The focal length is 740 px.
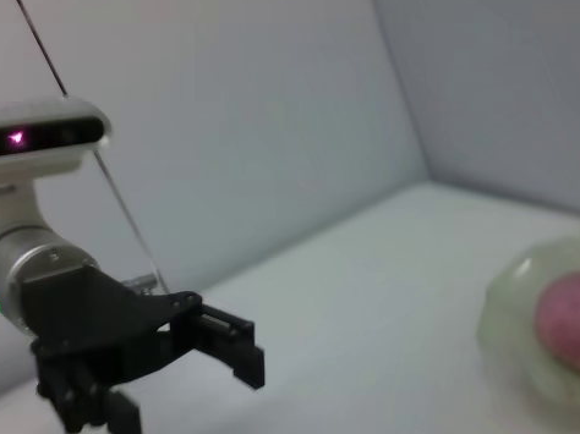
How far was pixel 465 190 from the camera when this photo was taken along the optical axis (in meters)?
0.87

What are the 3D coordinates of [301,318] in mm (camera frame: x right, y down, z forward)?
(11, 96, 692)

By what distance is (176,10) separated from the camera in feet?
2.63

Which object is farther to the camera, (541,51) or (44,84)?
(44,84)

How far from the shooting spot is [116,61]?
79.0 centimetres

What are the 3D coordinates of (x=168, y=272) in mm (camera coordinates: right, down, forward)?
(-141, 64, 857)

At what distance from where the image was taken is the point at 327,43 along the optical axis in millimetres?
868

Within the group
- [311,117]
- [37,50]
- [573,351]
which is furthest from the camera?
[311,117]

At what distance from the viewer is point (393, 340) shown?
1.944ft

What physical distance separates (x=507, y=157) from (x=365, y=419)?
364 millimetres

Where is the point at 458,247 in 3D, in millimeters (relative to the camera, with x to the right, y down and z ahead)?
(162, 30, 711)

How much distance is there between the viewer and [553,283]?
1.544ft

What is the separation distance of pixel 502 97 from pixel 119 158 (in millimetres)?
405

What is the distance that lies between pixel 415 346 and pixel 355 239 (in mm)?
269

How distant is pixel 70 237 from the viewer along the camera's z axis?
31.96 inches

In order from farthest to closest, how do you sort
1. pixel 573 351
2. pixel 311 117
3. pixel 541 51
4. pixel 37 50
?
pixel 311 117
pixel 37 50
pixel 541 51
pixel 573 351

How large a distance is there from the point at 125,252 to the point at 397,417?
17.14 inches

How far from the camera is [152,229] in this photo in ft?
2.76

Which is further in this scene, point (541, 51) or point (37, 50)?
point (37, 50)

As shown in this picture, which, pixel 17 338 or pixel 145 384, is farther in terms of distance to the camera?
pixel 17 338

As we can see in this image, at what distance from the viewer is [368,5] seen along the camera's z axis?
2.876ft

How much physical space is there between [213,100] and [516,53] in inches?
13.11

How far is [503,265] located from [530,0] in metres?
0.22
